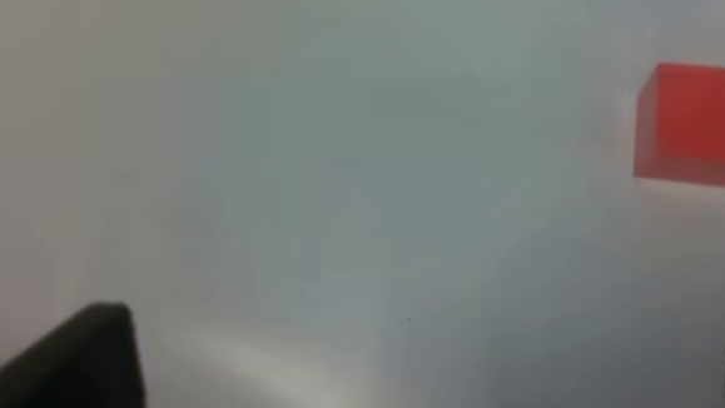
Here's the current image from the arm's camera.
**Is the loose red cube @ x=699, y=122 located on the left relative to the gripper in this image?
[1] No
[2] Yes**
[1]

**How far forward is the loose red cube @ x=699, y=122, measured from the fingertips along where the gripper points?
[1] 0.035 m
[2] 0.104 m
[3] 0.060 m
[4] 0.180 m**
[4]

